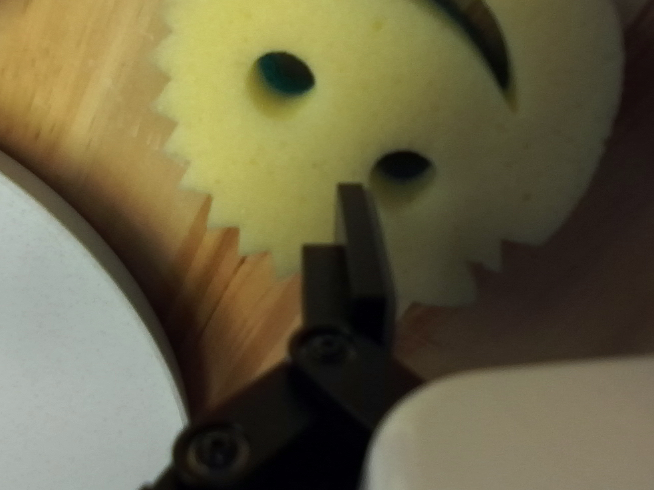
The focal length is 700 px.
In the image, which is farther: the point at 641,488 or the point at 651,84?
the point at 651,84

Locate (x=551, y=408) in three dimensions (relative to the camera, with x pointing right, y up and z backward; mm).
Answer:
(23, -17, -76)

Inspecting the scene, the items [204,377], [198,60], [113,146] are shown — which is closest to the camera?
[198,60]

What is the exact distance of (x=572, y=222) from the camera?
0.660ft

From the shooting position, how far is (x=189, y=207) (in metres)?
0.213

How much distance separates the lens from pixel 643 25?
0.173 metres

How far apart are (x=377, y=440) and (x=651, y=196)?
0.479 ft

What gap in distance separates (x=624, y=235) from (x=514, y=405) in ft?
0.463

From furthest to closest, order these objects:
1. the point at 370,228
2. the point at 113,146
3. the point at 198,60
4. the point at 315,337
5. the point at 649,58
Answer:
1. the point at 113,146
2. the point at 649,58
3. the point at 198,60
4. the point at 370,228
5. the point at 315,337

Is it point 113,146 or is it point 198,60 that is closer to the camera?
point 198,60

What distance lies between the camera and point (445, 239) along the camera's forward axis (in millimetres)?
163

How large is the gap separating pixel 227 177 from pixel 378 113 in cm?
3.8

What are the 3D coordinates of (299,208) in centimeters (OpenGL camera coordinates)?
(-0.7, 0.9, -16.4)

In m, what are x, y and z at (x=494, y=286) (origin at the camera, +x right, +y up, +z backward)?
(0.050, -0.012, -0.214)

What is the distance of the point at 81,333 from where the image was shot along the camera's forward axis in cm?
23.8

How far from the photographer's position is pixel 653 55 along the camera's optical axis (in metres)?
0.176

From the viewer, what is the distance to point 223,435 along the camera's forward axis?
0.095 m

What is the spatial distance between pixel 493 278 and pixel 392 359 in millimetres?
117

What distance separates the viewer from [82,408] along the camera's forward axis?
254mm

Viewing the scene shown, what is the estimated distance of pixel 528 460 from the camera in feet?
0.232

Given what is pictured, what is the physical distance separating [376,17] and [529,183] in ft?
0.159

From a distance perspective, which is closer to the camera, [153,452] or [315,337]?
[315,337]
